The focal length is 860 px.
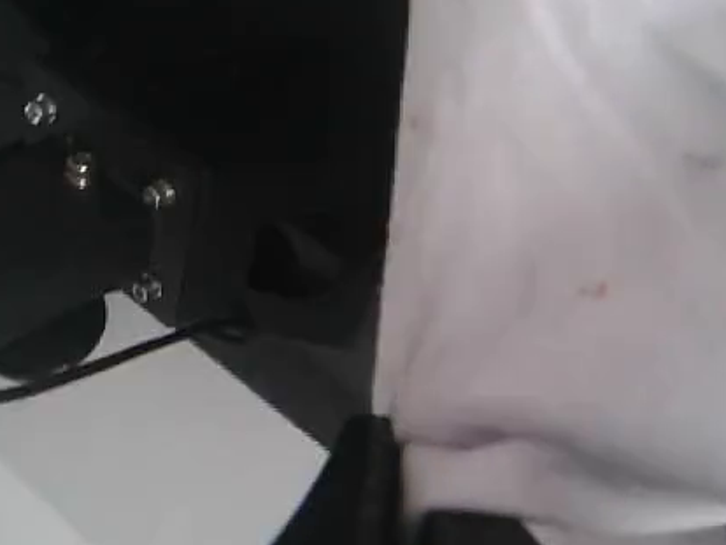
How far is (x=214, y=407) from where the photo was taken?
18.21 inches

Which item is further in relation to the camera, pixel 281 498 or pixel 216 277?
pixel 281 498

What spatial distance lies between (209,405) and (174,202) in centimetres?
22.7

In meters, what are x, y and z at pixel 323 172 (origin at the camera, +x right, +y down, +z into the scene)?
(-0.013, -0.033, 0.288)

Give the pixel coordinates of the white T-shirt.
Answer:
(647, 204)

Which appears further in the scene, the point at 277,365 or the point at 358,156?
the point at 277,365

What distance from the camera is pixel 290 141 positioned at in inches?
10.95

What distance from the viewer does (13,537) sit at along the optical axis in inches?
17.61

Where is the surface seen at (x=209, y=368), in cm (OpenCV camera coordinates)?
(-8.3, 5.2, 47.6)

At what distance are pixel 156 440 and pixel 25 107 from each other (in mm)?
224

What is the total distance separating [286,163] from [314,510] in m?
0.194

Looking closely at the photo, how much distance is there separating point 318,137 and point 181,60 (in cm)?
5.2

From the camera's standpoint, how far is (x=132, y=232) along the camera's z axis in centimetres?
26.4

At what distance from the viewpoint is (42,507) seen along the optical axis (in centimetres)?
44.5

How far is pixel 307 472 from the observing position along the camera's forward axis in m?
0.445

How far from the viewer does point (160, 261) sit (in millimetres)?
272

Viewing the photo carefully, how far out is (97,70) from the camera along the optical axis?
27.0 centimetres
